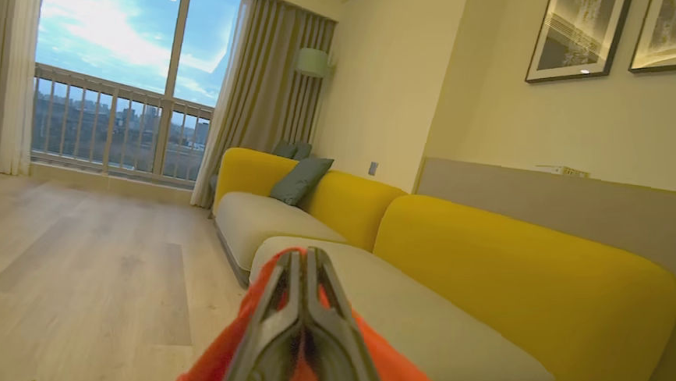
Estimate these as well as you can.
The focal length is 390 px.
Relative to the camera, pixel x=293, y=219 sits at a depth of 84 inches.
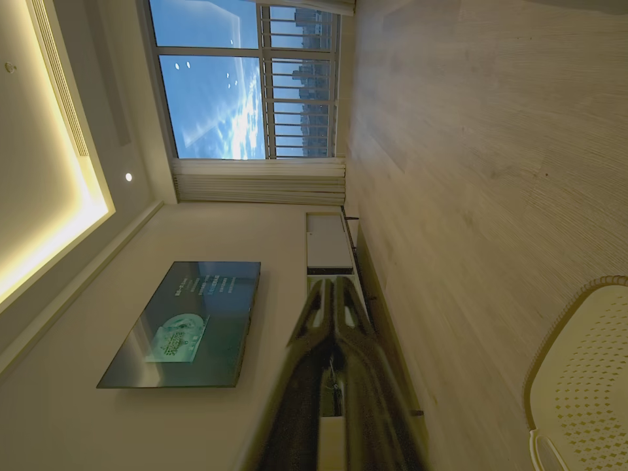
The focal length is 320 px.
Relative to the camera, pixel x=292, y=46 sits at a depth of 147 inches.
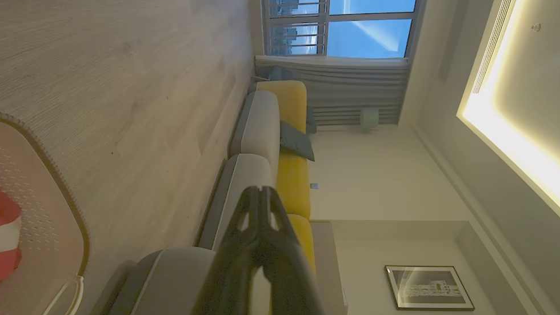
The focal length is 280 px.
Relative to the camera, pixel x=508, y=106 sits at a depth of 118 inches.
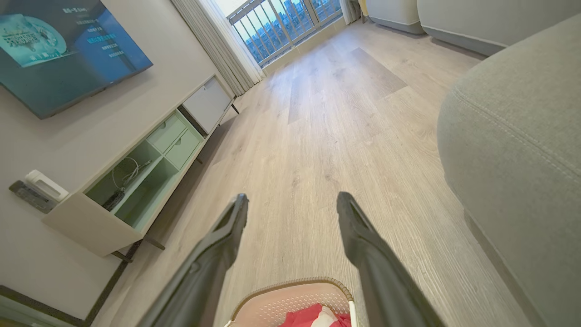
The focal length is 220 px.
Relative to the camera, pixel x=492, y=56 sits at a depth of 15 inches.
